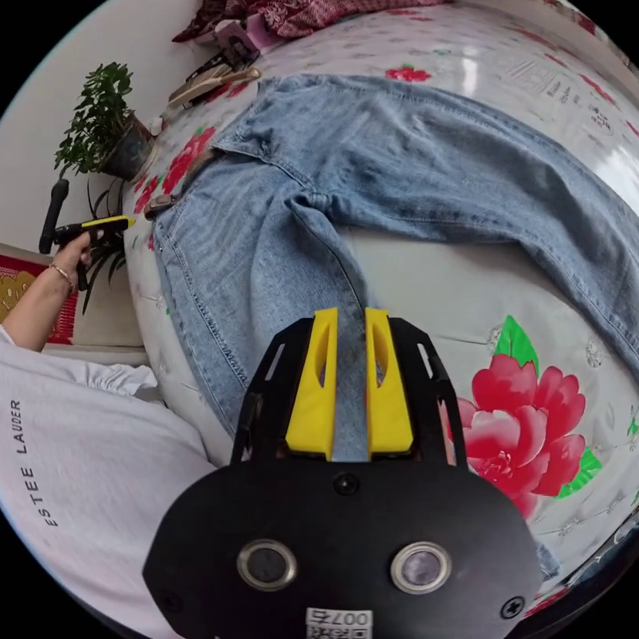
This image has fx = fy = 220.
Report the depth value at the surface at (265, 163). Tell me briefly. The depth is 27.5 centimetres.
Tell me the distance from the viewpoint to the surface at (218, 299). Tell me briefly. Its depth is about 27.8 centimetres.
Report the depth value at the surface at (243, 381). Tell me briefly. 23.8 centimetres from the camera.
What's the distance from my viewpoint to the surface at (498, 434)? Tell me briefly. Its depth is about 13.9 centimetres.
please estimate depth for the surface at (364, 151)
Tell me briefly. The camera is 22.0 centimetres from the surface at (364, 151).
